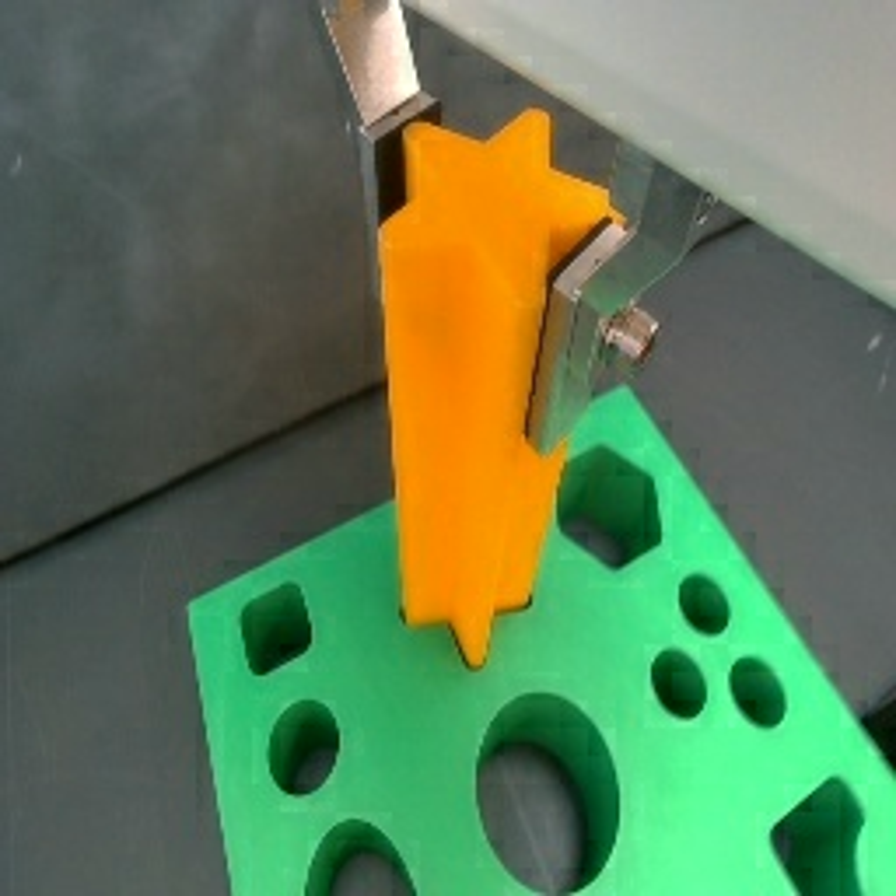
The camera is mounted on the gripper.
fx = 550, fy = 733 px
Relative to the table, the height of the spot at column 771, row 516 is 0.0 centimeters.
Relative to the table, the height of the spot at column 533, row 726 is 2.3 centimeters.
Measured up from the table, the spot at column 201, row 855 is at 0.0 centimeters.
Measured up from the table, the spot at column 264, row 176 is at 9.1 centimeters.
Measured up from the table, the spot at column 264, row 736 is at 5.0 centimeters.
